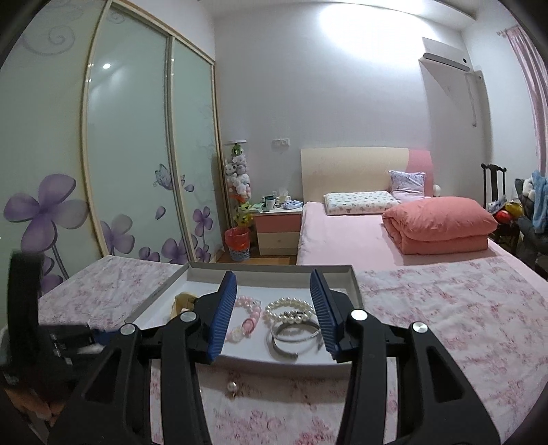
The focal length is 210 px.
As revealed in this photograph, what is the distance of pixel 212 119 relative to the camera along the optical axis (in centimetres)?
204.7

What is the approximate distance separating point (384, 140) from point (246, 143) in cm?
147.9

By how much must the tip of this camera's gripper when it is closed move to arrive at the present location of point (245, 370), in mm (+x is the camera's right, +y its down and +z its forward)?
(-33, 127, 62)

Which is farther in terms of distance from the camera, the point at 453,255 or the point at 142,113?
the point at 142,113

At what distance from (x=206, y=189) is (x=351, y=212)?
1.352 meters

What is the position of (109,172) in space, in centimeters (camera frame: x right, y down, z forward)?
(-89.9, -27.3, 87.8)

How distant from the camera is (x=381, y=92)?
173.4cm

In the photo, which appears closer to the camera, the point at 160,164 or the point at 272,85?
the point at 160,164

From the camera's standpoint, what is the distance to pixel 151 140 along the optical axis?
1209mm

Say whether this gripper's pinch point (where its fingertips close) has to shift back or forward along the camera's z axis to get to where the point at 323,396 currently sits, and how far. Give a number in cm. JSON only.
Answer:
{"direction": "forward", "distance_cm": 2.7}

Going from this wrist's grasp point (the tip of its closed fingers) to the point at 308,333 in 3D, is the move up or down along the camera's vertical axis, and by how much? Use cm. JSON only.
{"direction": "down", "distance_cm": 11.0}

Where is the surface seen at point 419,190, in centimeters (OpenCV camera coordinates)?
(148.1, -32.5, 176.5)

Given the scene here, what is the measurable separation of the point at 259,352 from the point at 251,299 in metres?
0.105

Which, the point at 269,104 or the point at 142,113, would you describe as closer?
the point at 142,113

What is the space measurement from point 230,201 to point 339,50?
6.992ft

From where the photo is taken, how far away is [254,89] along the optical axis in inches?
77.89

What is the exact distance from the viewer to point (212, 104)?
2021 millimetres

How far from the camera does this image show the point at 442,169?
1.802 meters

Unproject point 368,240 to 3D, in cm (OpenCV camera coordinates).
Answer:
(58.3, 11.4, 121.6)

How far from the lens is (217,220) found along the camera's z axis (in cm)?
216.9

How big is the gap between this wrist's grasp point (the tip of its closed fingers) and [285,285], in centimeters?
24.7

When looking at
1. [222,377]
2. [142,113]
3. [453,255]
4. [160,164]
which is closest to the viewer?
[222,377]

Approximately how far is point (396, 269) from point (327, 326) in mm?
367

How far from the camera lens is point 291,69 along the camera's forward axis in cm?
184.5

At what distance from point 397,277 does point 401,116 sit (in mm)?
2214

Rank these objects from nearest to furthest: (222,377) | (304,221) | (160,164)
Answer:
(222,377) < (160,164) < (304,221)

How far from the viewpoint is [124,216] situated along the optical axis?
1006 millimetres
